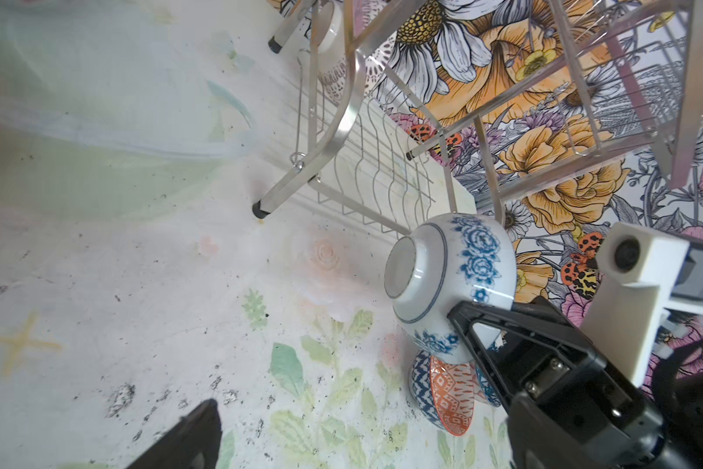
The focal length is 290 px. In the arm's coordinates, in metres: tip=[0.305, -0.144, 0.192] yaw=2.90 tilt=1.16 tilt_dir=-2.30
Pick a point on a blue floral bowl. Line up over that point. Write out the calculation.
Blue floral bowl: pixel (450, 264)
Spot straight below the gripper: (170, 417)
Gap right in the image ≈ 0.093 m
Gap up in the image ≈ 0.084 m
Image right, in the arm's axes = (cos(yaw), sin(yaw)) = (cos(2.90), sin(2.90)) = (-0.971, 0.239)
Image up, in the arm's axes = (-sin(yaw), cos(yaw)) = (-0.239, -0.971)
Move = gap right × image right + gap up × image up = 0.093 × (-0.971, 0.239) + 0.084 × (-0.239, -0.971) = (-0.110, -0.059) m
Goal = tip + move = (0.305, -0.144) + (-0.110, -0.059) = (0.195, -0.203) m
Length of the move = √((-0.110)² + (-0.059)²) = 0.125 m
Lined up before the move (within 0.02 m)? 0.125 ≥ 0.02, so no
